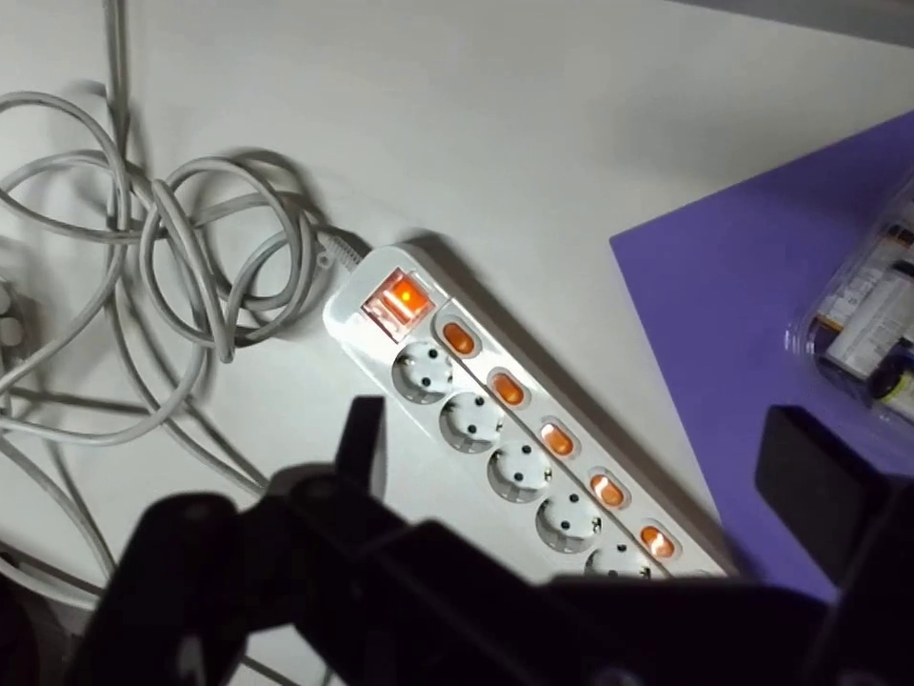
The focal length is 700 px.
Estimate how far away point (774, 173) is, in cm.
39.8
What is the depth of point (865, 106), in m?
0.383
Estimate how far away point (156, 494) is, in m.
0.535
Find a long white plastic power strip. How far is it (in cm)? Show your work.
Location: (571, 496)
Opposite edges: (474, 487), (564, 398)
Size in the image = sqrt((564 - 474)^2 + (487 - 398)^2) = 127 px
Physical size: about 7.8 cm
Distance from the camera = focal length * physical size / size in the image = 700 * 7.8 / 127 = 43.0 cm
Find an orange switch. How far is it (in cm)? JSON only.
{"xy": [507, 389], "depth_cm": 41.5}
